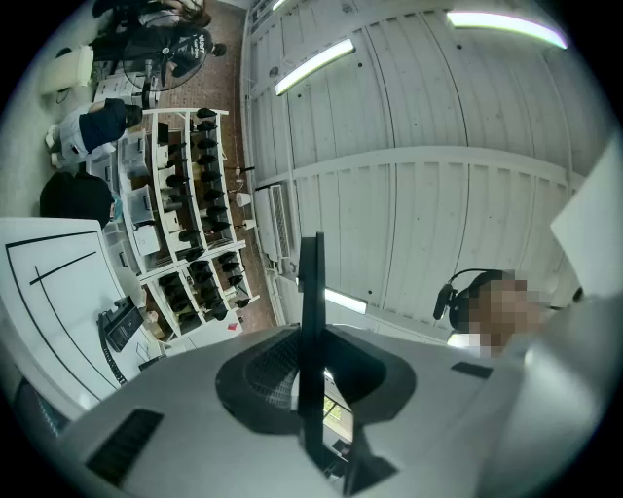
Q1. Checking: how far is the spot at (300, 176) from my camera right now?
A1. 2237 millimeters

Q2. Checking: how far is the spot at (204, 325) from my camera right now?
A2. 1886 millimeters

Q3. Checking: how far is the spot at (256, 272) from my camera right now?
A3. 3315 millimeters

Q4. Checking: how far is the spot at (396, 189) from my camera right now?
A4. 1453 millimeters

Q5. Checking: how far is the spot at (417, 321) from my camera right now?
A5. 1636 millimeters

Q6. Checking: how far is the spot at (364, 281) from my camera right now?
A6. 2096 millimeters

